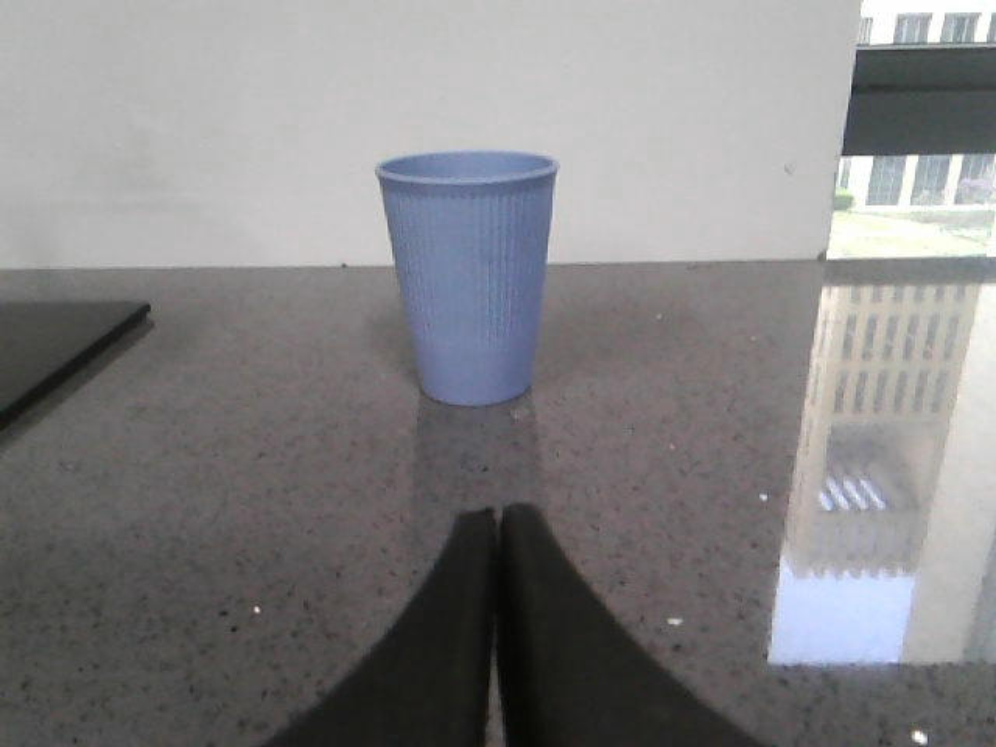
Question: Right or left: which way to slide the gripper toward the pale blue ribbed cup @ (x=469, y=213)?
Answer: That's left.

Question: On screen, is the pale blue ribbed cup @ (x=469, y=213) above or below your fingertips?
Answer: In the picture, the pale blue ribbed cup @ (x=469, y=213) is above the fingertips.

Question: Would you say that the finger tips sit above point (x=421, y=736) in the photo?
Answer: Yes.

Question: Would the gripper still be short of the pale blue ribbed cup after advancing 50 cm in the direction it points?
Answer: No

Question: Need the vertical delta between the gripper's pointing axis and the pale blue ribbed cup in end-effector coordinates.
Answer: Nudge it 1.7 cm up.

